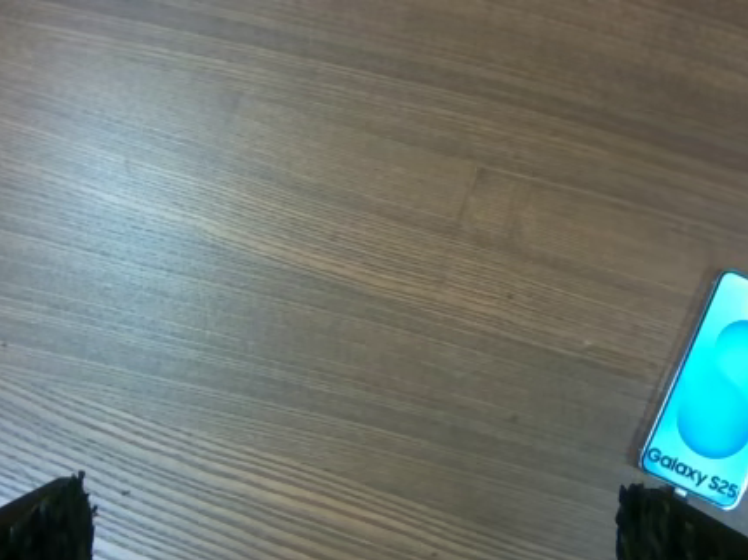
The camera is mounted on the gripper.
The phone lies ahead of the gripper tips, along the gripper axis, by 24.5 centimetres.
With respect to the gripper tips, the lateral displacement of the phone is 24.3 centimetres right.
